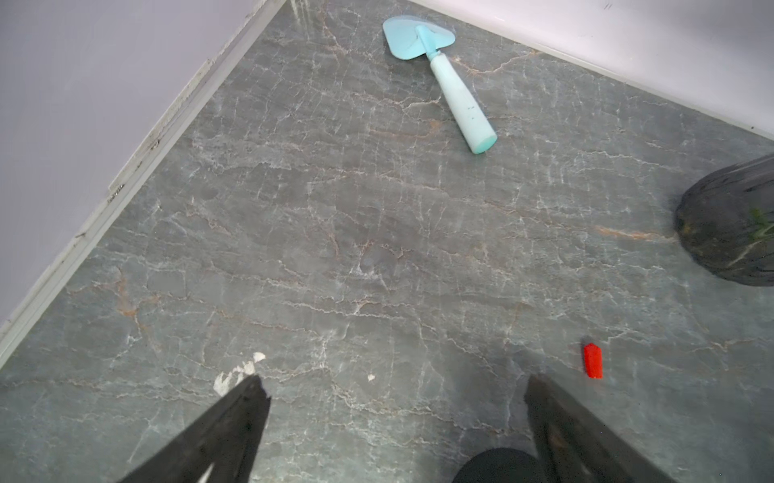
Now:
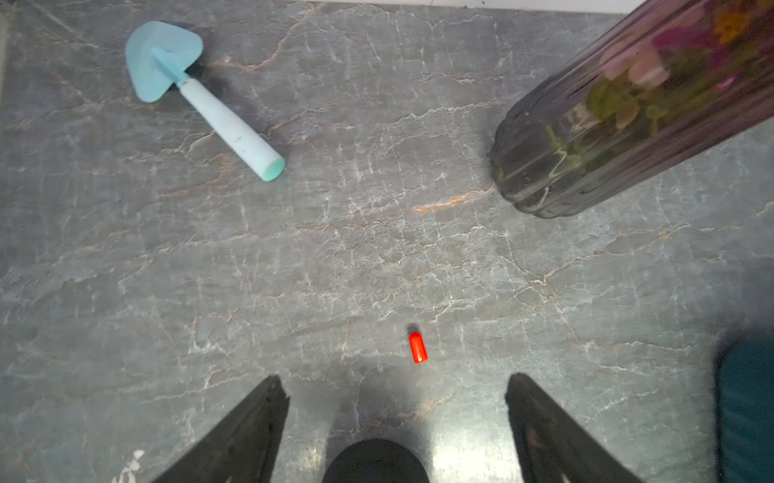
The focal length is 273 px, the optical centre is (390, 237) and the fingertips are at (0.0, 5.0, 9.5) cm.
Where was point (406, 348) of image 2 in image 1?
[574, 359]
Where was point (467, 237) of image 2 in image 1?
[647, 273]
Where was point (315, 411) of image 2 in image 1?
[464, 389]
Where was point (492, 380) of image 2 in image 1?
[665, 437]
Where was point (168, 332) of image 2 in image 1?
[337, 245]
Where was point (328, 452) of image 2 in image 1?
[466, 445]
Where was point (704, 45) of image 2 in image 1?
out of view
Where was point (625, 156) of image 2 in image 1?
out of view
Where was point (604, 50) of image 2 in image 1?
out of view
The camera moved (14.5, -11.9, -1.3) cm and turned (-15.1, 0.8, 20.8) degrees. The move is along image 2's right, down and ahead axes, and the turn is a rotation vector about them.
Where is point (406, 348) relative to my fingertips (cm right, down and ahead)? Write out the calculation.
Same point in image 1: (574, 359)
Lens distortion: small
With the camera's turn undone = (574, 359) rotated by (15.1, -0.8, -20.8) degrees = (577, 214)
Parallax in x = 577 - 406 = 171 px
Pixels from centre = 577 - 390 = 187 px
Depth = (focal length · move right - pixels from centre · move ahead) / parallax = (273 · 14.5 - 187 · (-1.3)) / 171 = (3958.5 - (-243.1)) / 171 = 4201.6 / 171 = 24.6 cm
Right of the camera ≈ 1.4 cm
Down from the camera ≈ 9.3 cm
From the fingertips = (right, down, depth) - fingertips = (1.4, 9.3, 24.6) - (0.0, 5.0, 9.5) = (1.4, 4.3, 15.1) cm
Between the fingers? no
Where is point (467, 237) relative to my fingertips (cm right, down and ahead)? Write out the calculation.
Same point in image 1: (647, 273)
Lens distortion: small
With the camera's turn undone = (647, 273) rotated by (15.1, -0.8, -20.8) degrees = (634, 106)
Parallax in x = 634 - 467 = 167 px
Pixels from centre = 634 - 390 = 244 px
Depth = (focal length · move right - pixels from centre · move ahead) / parallax = (273 · 14.5 - 244 · (-1.3)) / 167 = (3958.5 - (-317.2)) / 167 = 4275.7 / 167 = 25.6 cm
Right of the camera = (x - centre x) · depth / focal length = (467 - 390) · 25.6 / 273 = 7.2 cm
Down from the camera = (y - centre y) · depth / focal length = (237 - 237) · 25.6 / 273 = 0.0 cm
From the fingertips = (right, down, depth) - fingertips = (7.2, 0.0, 25.6) - (0.0, 5.0, 9.5) = (7.2, -5.0, 16.1) cm
Between the fingers? no
